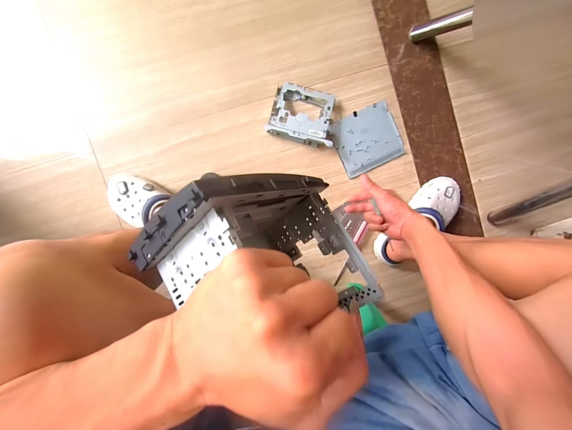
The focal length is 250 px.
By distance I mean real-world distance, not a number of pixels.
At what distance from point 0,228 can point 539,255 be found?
1.137 metres

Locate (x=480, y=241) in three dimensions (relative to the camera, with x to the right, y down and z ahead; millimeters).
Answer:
(346, 48, 444)

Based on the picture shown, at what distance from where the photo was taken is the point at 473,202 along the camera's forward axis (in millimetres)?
704

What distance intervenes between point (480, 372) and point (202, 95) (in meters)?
0.721

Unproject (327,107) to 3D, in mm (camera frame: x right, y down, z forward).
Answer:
(104, -268, 623)

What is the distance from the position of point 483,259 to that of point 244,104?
600 mm

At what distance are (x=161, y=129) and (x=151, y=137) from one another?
3.2cm

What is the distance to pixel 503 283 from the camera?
39.4 centimetres

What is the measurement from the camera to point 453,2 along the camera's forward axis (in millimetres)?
634

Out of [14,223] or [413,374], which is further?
[14,223]

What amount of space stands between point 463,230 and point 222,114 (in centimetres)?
75.1

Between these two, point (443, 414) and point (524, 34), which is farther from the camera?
point (524, 34)

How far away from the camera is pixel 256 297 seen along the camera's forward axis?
11.8cm

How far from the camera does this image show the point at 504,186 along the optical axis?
73.5cm

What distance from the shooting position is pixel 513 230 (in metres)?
0.734

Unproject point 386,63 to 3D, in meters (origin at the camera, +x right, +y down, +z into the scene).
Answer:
(0.259, -0.392, 0.646)

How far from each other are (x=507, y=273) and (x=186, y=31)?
0.830 metres

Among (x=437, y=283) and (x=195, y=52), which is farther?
(x=195, y=52)

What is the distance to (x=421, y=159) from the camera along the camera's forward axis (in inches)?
26.85

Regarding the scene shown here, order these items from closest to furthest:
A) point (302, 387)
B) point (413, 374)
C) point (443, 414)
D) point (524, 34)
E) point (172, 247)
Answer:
1. point (302, 387)
2. point (172, 247)
3. point (443, 414)
4. point (413, 374)
5. point (524, 34)

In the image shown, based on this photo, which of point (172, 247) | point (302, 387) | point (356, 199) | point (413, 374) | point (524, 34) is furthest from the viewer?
point (524, 34)

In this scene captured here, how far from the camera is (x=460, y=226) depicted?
734 millimetres

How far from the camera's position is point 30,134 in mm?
1184
